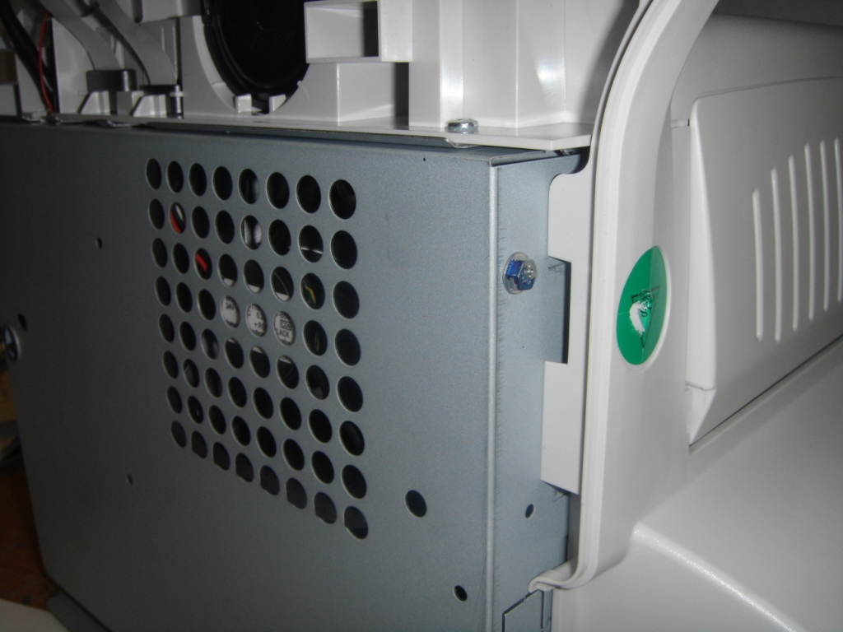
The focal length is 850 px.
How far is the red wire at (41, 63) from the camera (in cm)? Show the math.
Edge pixels: (44, 15), (48, 113)
Actual size ≈ 3.3 cm
Apparent size = √((48 − 44)² + (113 − 15)²) = 98 px
Distance = focal length × actual size ÷ apparent size = 850 × 3.3 ÷ 98 = 28.6 cm
